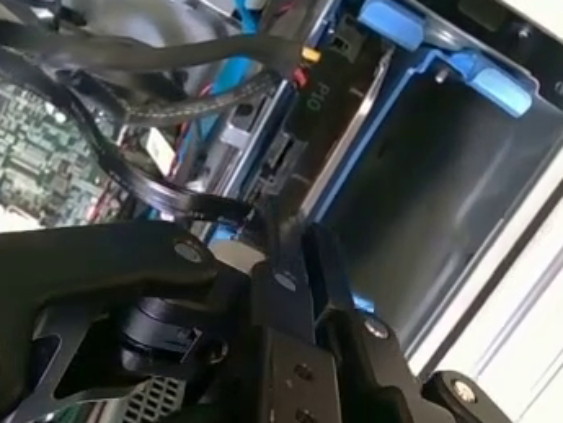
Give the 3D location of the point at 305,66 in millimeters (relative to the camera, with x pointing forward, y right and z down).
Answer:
(165, 6, -36)

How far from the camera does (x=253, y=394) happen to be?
86 millimetres

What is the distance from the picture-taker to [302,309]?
117mm

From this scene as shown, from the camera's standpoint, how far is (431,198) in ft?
0.78

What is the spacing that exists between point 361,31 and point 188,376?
0.334 feet

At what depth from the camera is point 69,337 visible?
0.09 m

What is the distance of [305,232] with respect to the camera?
6.15 inches

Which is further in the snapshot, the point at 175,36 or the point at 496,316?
the point at 496,316

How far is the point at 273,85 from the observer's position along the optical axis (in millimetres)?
189

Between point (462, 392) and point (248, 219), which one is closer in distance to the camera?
point (462, 392)

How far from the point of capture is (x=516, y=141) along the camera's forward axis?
19.6cm

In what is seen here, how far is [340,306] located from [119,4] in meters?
0.22

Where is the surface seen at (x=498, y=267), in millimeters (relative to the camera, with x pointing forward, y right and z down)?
(175, 59, 15)

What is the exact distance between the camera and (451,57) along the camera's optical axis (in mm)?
190

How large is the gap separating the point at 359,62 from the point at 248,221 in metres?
0.05

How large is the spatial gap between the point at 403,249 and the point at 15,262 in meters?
0.17

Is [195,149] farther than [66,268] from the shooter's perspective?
Yes
